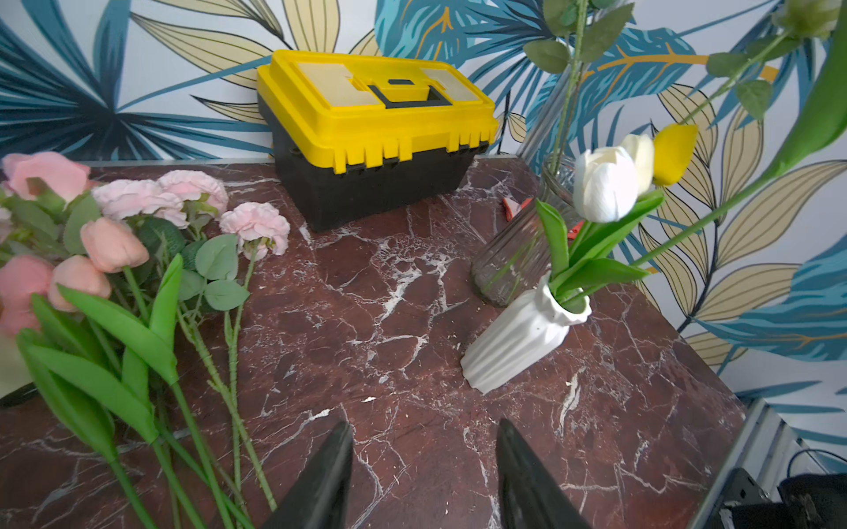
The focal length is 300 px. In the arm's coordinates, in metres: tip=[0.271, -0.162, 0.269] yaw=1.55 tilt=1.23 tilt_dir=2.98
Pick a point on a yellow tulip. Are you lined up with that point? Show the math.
Yellow tulip: at (675, 142)
Going straight down, the gripper lands at: (325, 508)
Error right in the image ≈ 0.183 m
Error up in the image ≈ 0.189 m
Image right, in the arm's axes = (cos(yaw), sin(yaw)) = (cos(1.55), sin(1.55)) = (0.021, 1.000)
Image up, in the arm's axes = (-sin(yaw), cos(yaw)) = (-1.000, 0.021)
Move = error right × image right + error up × image up = 0.183 × (0.021, 1.000) + 0.189 × (-1.000, 0.021) = (-0.185, 0.187) m
New position = tip + move = (0.271, -0.162) + (-0.185, 0.187) = (0.086, 0.025) m
Distance to move = √((-0.185)² + 0.187²) = 0.263 m
Lined up (within 0.02 m)? 0.263 ≥ 0.02, so no
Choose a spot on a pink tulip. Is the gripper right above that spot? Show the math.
Pink tulip: at (116, 250)
Going straight down, the gripper lands at: (325, 508)
Error right in the image ≈ -0.220 m
Error up in the image ≈ 0.153 m
Image right, in the arm's axes = (cos(yaw), sin(yaw)) = (cos(1.55), sin(1.55)) = (0.021, 1.000)
Image up, in the arm's axes = (-sin(yaw), cos(yaw)) = (-1.000, 0.021)
Move = error right × image right + error up × image up = -0.220 × (0.021, 1.000) + 0.153 × (-1.000, 0.021) = (-0.158, -0.217) m
New position = tip + move = (0.271, -0.162) + (-0.158, -0.217) = (0.113, -0.379) m
Distance to move = √((-0.158)² + (-0.217)²) = 0.268 m
Lined up (within 0.02 m)? 0.268 ≥ 0.02, so no
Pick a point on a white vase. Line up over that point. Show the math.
White vase: at (527, 331)
Going straight down, the gripper lands at: (325, 508)
Error right in the image ≈ 0.151 m
Error up in the image ≈ 0.122 m
Image right, in the arm's axes = (cos(yaw), sin(yaw)) = (cos(1.55), sin(1.55)) = (0.021, 1.000)
Image up, in the arm's axes = (-sin(yaw), cos(yaw)) = (-1.000, 0.021)
Move = error right × image right + error up × image up = 0.151 × (0.021, 1.000) + 0.122 × (-1.000, 0.021) = (-0.119, 0.154) m
New position = tip + move = (0.271, -0.162) + (-0.119, 0.154) = (0.152, -0.008) m
Distance to move = √((-0.119)² + 0.154²) = 0.195 m
Lined up already (within 0.02 m)? 0.195 ≥ 0.02, so no
